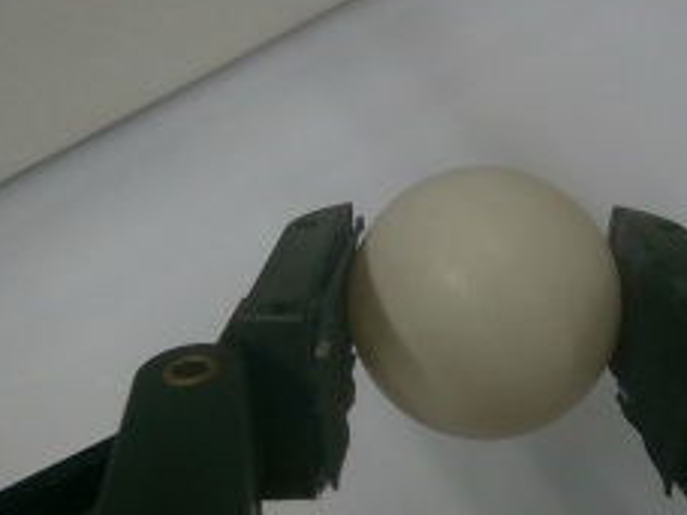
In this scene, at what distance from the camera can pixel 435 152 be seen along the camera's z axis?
233 mm

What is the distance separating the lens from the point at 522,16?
0.252 metres

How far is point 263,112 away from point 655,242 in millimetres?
184

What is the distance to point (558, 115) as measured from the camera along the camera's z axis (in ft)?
0.766

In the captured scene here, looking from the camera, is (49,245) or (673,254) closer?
(673,254)

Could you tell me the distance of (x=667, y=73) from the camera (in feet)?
0.775

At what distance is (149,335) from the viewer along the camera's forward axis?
8.52 inches

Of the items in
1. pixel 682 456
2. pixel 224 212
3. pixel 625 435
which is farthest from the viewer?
pixel 224 212

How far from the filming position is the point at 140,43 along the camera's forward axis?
0.216m

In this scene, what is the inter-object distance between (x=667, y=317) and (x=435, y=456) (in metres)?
0.129

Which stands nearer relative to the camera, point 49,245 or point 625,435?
point 625,435

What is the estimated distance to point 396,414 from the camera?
199 mm

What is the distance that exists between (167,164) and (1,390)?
0.089m

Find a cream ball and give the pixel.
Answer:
(480,320)

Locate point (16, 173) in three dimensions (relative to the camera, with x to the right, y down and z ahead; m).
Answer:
(-0.111, -0.029, 0.237)

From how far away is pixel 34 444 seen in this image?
20.7cm

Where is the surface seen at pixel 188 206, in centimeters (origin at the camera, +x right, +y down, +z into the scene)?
(-5.3, -1.8, 23.3)

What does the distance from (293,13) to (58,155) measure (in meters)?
0.099
